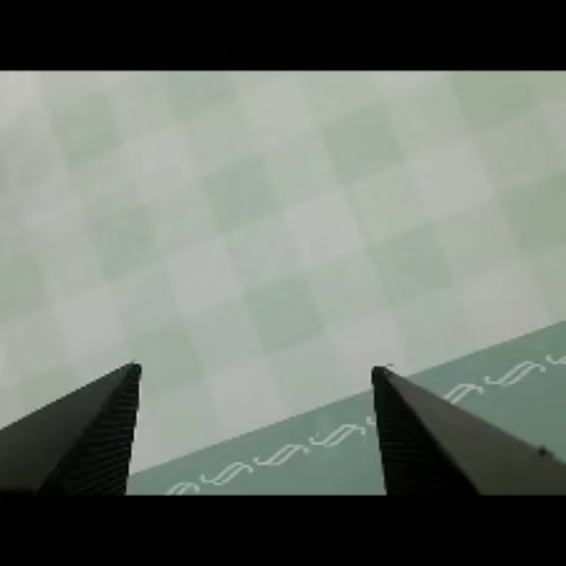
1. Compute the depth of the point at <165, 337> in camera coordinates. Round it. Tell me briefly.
Depth: 37 cm.
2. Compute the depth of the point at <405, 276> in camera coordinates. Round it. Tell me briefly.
Depth: 35 cm.
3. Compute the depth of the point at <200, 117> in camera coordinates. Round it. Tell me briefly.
Depth: 37 cm.
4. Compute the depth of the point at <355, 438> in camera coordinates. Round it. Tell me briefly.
Depth: 35 cm.
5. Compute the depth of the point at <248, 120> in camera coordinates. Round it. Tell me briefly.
Depth: 37 cm.
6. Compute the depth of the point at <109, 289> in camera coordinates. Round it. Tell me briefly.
Depth: 37 cm.
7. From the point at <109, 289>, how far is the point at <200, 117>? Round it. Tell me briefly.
Roughly 12 cm in a straight line.
